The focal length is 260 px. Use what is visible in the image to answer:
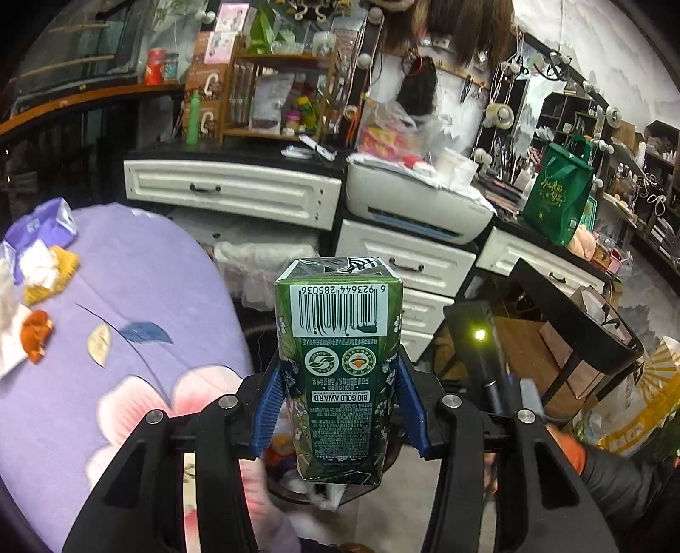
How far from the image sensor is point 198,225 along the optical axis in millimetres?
858

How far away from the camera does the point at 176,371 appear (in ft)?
0.55

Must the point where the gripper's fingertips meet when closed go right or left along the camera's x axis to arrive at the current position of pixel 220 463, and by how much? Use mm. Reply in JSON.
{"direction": "left", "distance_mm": 30}

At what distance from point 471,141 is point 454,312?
1.05 meters

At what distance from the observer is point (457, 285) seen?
804 millimetres

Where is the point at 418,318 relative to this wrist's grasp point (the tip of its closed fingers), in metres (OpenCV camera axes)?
(0.274, 0.081, 0.761)

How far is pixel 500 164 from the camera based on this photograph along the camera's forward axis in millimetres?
854

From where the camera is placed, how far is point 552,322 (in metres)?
0.49

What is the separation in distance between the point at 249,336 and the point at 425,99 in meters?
0.95

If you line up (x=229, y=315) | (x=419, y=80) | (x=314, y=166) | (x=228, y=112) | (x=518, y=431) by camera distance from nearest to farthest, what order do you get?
(x=518, y=431) < (x=229, y=315) < (x=314, y=166) < (x=419, y=80) < (x=228, y=112)

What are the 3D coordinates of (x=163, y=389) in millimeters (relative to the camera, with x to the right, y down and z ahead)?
(-135, 79, 153)

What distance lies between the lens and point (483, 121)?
0.76 metres

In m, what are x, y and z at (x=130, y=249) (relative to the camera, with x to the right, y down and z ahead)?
(-0.283, -0.049, 0.263)

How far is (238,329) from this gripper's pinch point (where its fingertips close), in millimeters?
130

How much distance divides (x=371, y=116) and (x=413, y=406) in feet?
2.38

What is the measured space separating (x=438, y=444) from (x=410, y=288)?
792mm

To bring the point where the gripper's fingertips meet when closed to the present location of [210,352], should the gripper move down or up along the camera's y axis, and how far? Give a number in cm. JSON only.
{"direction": "down", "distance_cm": 2.1}

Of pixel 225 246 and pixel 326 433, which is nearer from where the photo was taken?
pixel 326 433

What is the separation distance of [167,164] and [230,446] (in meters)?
0.86

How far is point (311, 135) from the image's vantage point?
0.80 metres

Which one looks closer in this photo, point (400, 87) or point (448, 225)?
point (448, 225)

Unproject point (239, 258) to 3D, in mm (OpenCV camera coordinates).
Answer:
(-312, -83, 759)

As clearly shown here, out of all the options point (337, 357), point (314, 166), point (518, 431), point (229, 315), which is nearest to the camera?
point (518, 431)

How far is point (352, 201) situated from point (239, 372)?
57.2cm

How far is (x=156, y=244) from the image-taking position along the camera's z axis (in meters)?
0.28

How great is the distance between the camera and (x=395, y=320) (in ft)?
0.29
